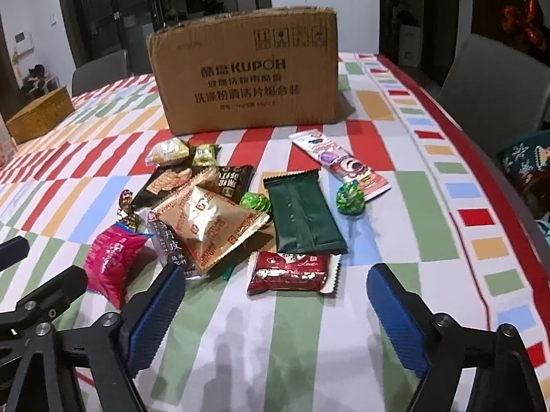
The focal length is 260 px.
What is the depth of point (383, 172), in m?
0.254
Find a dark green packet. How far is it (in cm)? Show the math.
Pixel: (306, 228)
Edges: (274, 222), (329, 211)
Size in the image = sqrt((329 - 274)^2 + (222 - 211)^2) = 56 px
Real size ≈ 4.6 cm
Distance = focal length * real size / size in the image = 260 * 4.6 / 56 = 21.4 cm
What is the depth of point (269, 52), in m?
0.269
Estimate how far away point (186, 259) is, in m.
0.182
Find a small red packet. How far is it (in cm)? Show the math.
Pixel: (271, 270)
Edges: (249, 272), (337, 275)
Size in the image = sqrt((337 - 249)^2 + (275 - 272)^2) = 88 px
Real size ≈ 5.9 cm
Distance = focal length * real size / size in the image = 260 * 5.9 / 88 = 17.4 cm
